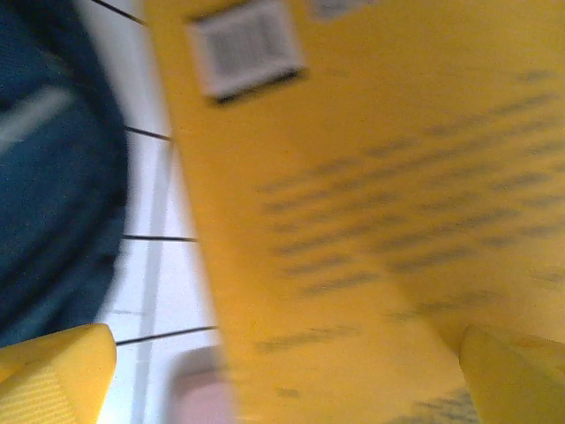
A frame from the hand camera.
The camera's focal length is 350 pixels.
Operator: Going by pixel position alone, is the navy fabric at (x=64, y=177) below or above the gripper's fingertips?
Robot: In the photo, the navy fabric at (x=64, y=177) is above the gripper's fingertips.
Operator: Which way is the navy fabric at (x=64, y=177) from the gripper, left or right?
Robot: Left, that's it.
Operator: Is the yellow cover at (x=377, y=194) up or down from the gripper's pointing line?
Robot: Move the gripper up.
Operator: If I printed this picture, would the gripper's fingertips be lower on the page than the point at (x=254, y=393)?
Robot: No.
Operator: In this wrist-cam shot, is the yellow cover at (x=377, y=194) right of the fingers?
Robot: Yes.
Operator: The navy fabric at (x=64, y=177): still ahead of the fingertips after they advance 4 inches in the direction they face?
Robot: Yes.
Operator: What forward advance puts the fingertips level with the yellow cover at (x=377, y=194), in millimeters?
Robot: Close to 23 millimeters.
